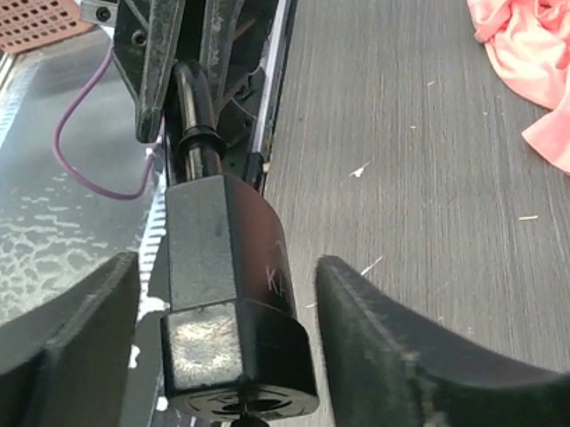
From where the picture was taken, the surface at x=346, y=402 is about 11.4cm away.
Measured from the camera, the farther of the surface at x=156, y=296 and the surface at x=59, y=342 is the surface at x=156, y=296.
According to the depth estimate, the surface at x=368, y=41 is 63.7cm from the camera.
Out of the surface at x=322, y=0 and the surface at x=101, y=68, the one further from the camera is the surface at x=101, y=68.
